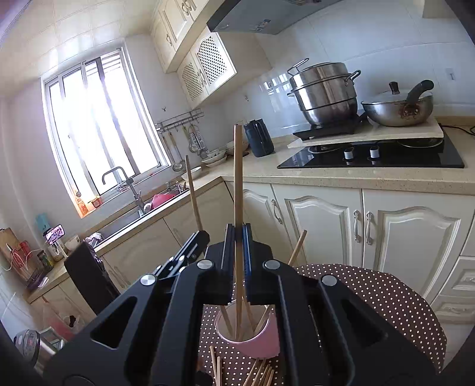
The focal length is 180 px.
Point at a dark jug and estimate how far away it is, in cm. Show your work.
Location: (259, 139)
Endpoints: (248, 142), (268, 134)
Apparent size = √((268 − 248)² + (142 − 134)²) = 22 px
True size ≈ 13.6 cm
Depth = focal length × true size ÷ apparent size = 180 × 13.6 ÷ 22 = 111.3 cm
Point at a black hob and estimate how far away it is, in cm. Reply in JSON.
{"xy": [394, 158], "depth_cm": 41.3}
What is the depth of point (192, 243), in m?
0.189
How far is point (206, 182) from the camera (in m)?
1.084
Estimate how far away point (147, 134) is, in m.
1.425
